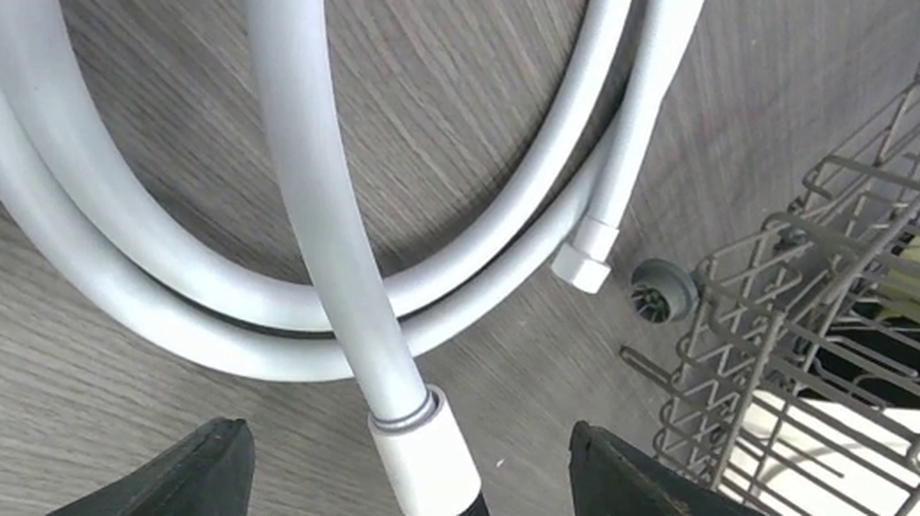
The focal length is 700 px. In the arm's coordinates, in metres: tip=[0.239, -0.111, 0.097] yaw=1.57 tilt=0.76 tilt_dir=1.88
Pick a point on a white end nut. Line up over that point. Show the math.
White end nut: at (425, 463)
Going straight down, the gripper lands at: (374, 407)
Offset right in the picture ≈ 0.007 m
Offset up in the picture ≈ -0.016 m
Picture right, in the arm's axes = (cos(yaw), sin(yaw)) = (cos(1.57), sin(1.57)) = (0.001, 1.000)
Picture up, in the arm's axes = (-sin(yaw), cos(yaw)) = (-1.000, 0.001)
Move = offset right · picture right + offset up · picture up = 0.007 · (0.001, 1.000) + (-0.016) · (-1.000, 0.001) = (0.016, 0.007) m
Target = tip + move = (0.239, -0.111) + (0.016, 0.007) = (0.255, -0.104) m
Distance to move = √(0.016² + 0.007²) = 0.017 m
Lined up before moving (within 0.02 m)? 0.017 < 0.02, so yes
